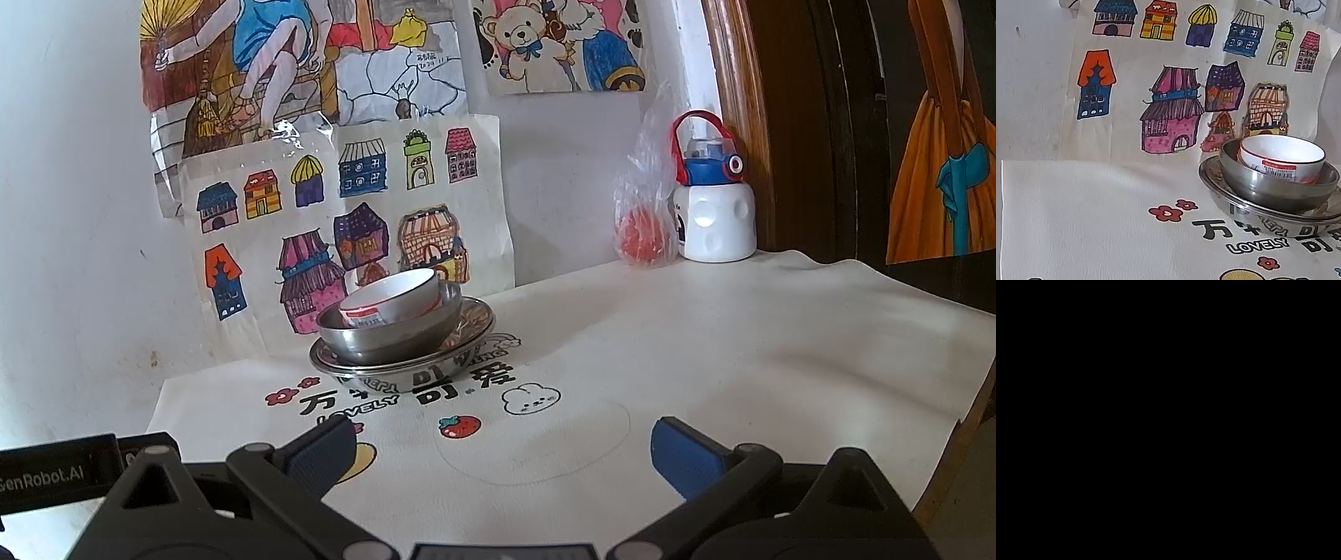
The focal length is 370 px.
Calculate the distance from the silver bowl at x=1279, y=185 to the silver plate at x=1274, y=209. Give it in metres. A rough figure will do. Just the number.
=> 0.02
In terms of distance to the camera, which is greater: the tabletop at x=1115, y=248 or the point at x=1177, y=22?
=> point at x=1177, y=22
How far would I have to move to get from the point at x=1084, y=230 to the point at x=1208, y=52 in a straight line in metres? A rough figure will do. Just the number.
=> 0.27
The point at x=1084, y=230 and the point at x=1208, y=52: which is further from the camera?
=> point at x=1208, y=52
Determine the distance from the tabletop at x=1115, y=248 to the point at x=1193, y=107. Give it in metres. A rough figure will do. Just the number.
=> 0.24
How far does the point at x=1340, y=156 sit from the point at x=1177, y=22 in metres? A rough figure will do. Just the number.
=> 0.38
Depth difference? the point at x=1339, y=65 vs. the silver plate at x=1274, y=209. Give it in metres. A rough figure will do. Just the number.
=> 0.22
